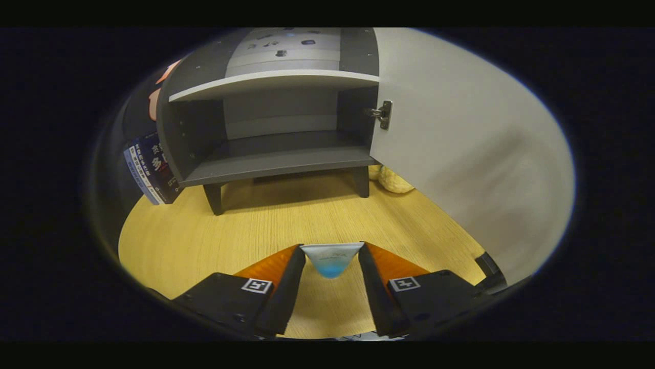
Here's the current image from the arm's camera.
Query: Distance, the wooden table near (204,236) to the spot at (213,280)? No need to be exact.
Result: 24 cm
Query: Out of the wooden table near (204,236) and the spot at (242,282), which one is the farther away?
Result: the wooden table near (204,236)
Query: What's the depth to the spot at (213,280)? No need to be exact.
Result: 6 cm
Query: is the camera less than 10 cm away from the spot at (243,246)
True or false?
Result: false
Query: Taking 60 cm as the threshold, is the spot at (293,169) beyond it from the camera? True or false?
Result: false
Query: How far off is the spot at (217,180) from whoever took this picture? No need to be exact.
Result: 25 cm
Query: The spot at (231,250) is less than 13 cm from camera, true? True or false?
Result: false
